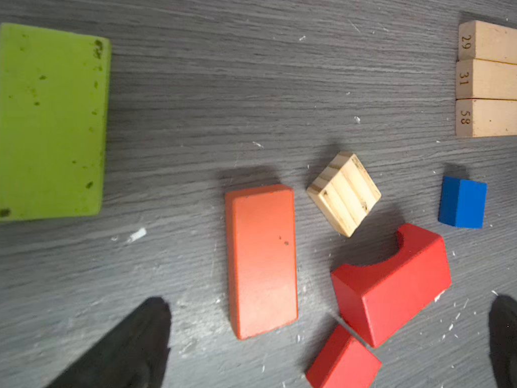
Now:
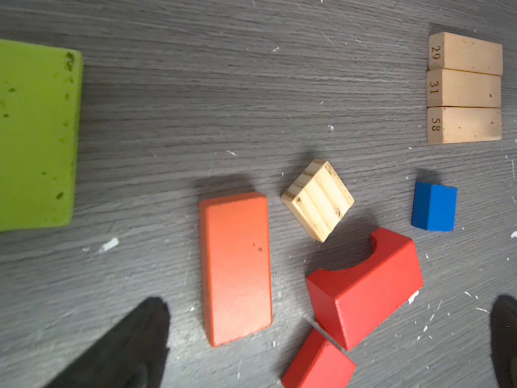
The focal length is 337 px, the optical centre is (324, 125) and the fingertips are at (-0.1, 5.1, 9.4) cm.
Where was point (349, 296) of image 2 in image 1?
[376, 293]
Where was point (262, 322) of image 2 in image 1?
[288, 316]
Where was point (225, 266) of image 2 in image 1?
[251, 258]
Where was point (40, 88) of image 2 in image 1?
[70, 76]
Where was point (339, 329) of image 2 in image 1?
[366, 326]
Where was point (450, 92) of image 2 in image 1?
[480, 84]
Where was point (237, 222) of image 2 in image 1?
[263, 215]
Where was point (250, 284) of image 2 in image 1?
[276, 278]
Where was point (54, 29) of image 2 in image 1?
[83, 16]
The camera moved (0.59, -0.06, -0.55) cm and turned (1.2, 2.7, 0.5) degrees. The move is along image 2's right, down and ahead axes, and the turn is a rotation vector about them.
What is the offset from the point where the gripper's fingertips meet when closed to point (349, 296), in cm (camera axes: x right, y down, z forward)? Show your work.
In image 1: (376, 293)
Lens distortion: small
Without the rotation = (376, 293) rotated by (-1.2, -2.7, -0.5) degrees = (362, 300)
Parallax in x = 362 - 349 = 13 px
Pixels from centre = 362 - 324 = 38 px
Depth = (focal length × move right - pixels from centre × move ahead) / parallax = (337 × 0.59 - 38 × (-0.55)) / 13 = (198.83 - (-20.9)) / 13 = 219.73 / 13 = 16.9 cm
Right of the camera ≈ 1.2 cm
Down from the camera ≈ 8.1 cm
From the fingertips = (right, down, depth) - fingertips = (1.2, 8.1, 16.9) - (-0.1, 5.1, 9.4) = (1.3, 3.0, 7.5) cm
Between the fingers? no
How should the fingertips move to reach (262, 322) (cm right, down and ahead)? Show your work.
In image 1: (288, 316)
Lens distortion: small
Without the rotation = (288, 316) rotated by (-1.2, -2.7, -0.5) degrees = (273, 327)
Parallax in x = 273 - 262 = 11 px
Pixels from centre = 273 - 324 = -51 px
Depth = (focal length × move right - pixels from centre × move ahead) / parallax = (337 × 0.59 - (-51) × (-0.55)) / 11 = (198.83 - 28.05) / 11 = 170.78 / 11 = 15.5 cm
Right of the camera ≈ -2.9 cm
Down from the camera ≈ 8.5 cm
From the fingertips = (right, down, depth) - fingertips = (-2.9, 8.5, 15.5) - (-0.1, 5.1, 9.4) = (-2.8, 3.4, 6.1) cm
Between the fingers? no
